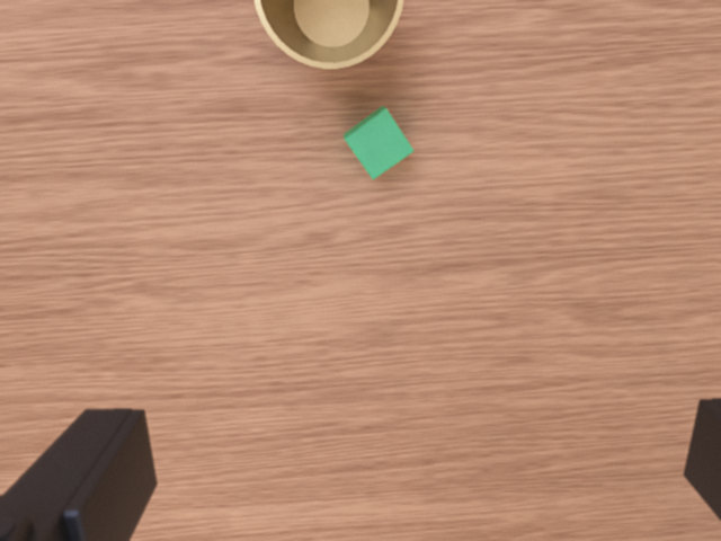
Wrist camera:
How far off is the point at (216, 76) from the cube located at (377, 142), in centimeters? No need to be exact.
12 centimeters
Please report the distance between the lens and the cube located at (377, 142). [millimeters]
370 millimeters
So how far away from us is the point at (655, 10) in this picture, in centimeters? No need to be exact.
38 centimeters
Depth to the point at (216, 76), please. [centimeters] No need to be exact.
39 centimeters
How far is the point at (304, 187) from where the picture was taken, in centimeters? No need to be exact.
41 centimeters
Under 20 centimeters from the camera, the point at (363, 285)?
No
